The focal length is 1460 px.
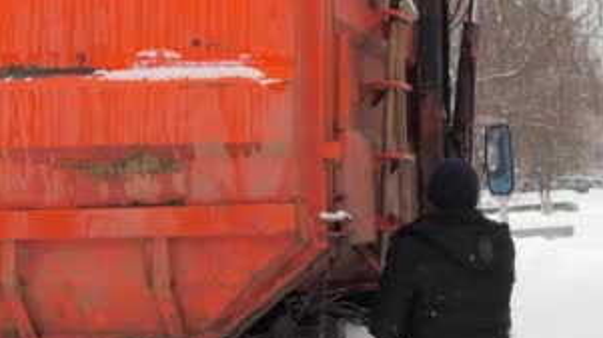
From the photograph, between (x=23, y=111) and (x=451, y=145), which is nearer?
(x=23, y=111)

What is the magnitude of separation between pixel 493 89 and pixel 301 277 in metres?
19.2

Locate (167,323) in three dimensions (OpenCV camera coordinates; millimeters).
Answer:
(-434, 498, 4737)

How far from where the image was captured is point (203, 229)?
454 centimetres

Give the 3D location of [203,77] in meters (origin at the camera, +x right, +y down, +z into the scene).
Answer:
(-0.31, -0.29, 4.57)

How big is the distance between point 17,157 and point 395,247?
130cm

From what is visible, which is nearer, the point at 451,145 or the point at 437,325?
the point at 437,325

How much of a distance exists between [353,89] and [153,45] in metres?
0.81

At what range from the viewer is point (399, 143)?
5.78 meters

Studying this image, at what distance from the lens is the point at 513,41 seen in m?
17.5

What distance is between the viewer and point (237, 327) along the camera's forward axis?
480 cm

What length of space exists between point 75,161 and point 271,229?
0.67 metres

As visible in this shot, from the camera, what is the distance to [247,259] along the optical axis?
4.59 meters

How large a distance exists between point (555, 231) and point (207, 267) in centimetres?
3316

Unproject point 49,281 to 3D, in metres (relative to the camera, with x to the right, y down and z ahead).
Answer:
(-0.81, 0.36, 4.70)

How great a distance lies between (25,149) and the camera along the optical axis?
465 cm

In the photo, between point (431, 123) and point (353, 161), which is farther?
point (431, 123)

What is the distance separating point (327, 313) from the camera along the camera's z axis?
5.49 meters

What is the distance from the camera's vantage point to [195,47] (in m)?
4.62

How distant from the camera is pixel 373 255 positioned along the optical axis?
5.66 metres

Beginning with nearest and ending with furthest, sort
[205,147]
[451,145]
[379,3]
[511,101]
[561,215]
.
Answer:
1. [205,147]
2. [379,3]
3. [451,145]
4. [511,101]
5. [561,215]

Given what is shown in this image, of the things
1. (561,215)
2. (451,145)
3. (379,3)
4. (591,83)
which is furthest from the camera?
(561,215)

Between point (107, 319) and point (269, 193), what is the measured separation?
704mm
